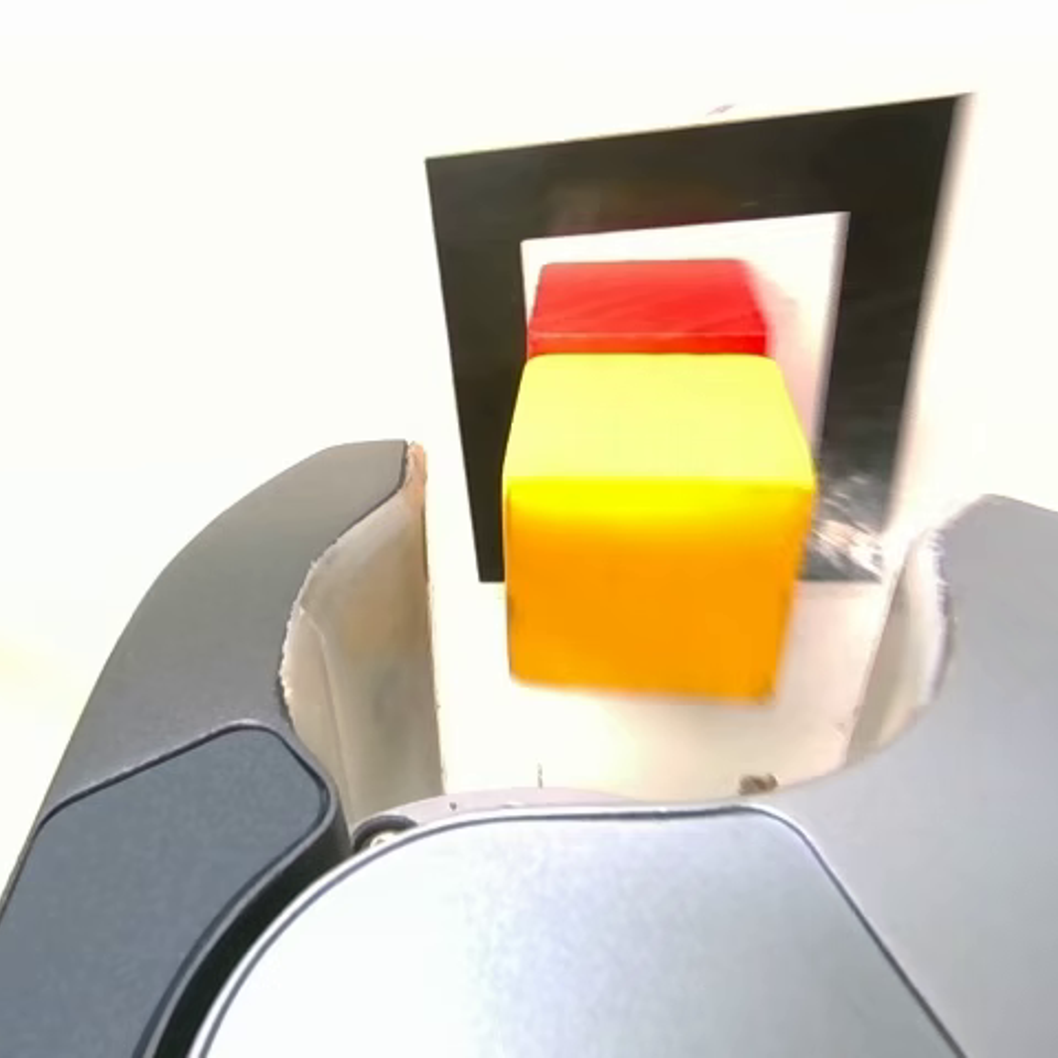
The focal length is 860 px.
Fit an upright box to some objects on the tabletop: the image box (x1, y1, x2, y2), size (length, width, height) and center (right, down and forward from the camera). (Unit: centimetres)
1. yellow cube: [503, 353, 816, 699], [4.0, 3.7, 8.3], [1.9, -1.5, 15.7] cm
2. red cube: [527, 260, 767, 357], [3.9, 0.5, 4.0], [2.1, -4.3, 16.3] cm

